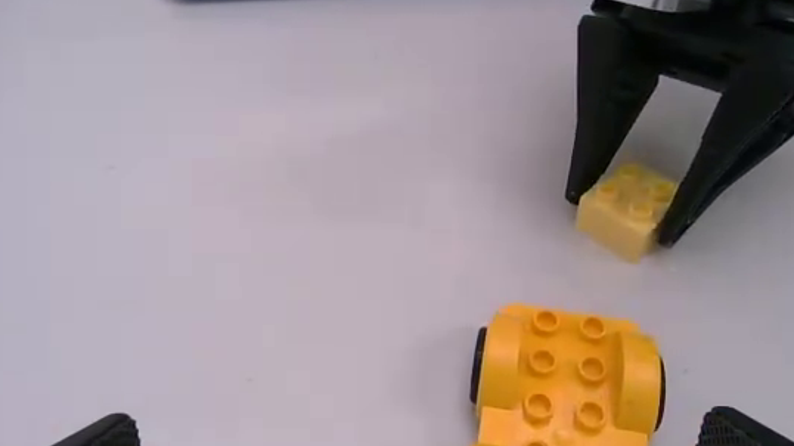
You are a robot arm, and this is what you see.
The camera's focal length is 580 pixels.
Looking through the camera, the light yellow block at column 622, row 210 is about nine inches away.
